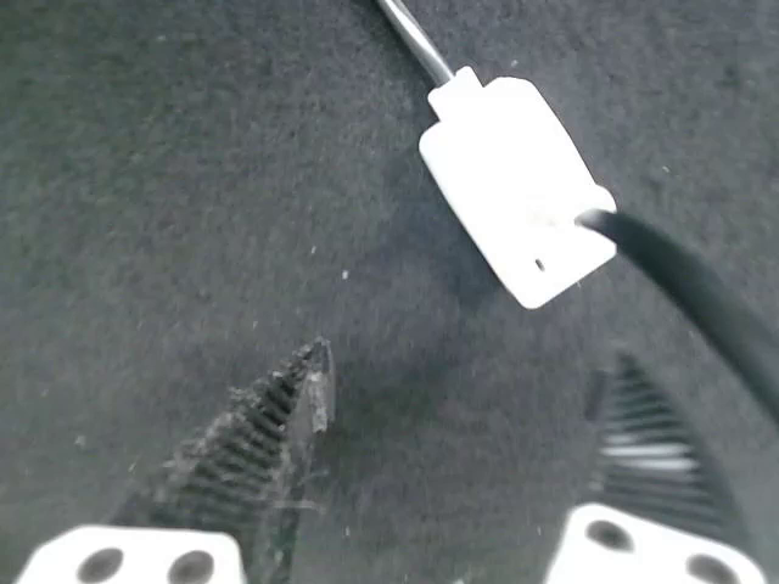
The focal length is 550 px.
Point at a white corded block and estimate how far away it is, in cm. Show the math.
Pixel: (502, 157)
Edges: (450, 80), (582, 278)
Size in the image = √((582 − 450)² + (278 − 80)²) = 238 px
Actual size ≈ 5.8 cm
Depth = focal length × actual size ÷ size in the image = 550 × 5.8 ÷ 238 = 13.4 cm
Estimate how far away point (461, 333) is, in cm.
16.3
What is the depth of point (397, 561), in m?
0.19
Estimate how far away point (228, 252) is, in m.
0.14
